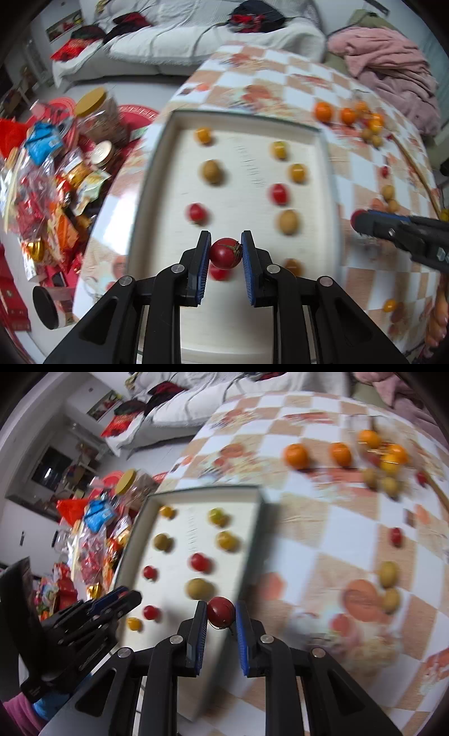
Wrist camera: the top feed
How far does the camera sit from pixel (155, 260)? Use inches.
The distance between the lens and pixel (155, 260) is 6 in.
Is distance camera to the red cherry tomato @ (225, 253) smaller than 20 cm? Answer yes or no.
Yes.
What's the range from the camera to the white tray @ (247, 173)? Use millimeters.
In camera coordinates, the white tray @ (247, 173) has a depth of 206 mm.
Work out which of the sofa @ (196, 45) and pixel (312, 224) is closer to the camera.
Checking the sofa @ (196, 45) against pixel (312, 224), the one with less depth is pixel (312, 224).
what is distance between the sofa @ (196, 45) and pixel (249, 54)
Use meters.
In the real scene, the sofa @ (196, 45) and pixel (249, 54) are separated by 0.58 m, point to point.
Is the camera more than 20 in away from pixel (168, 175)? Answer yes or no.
No.
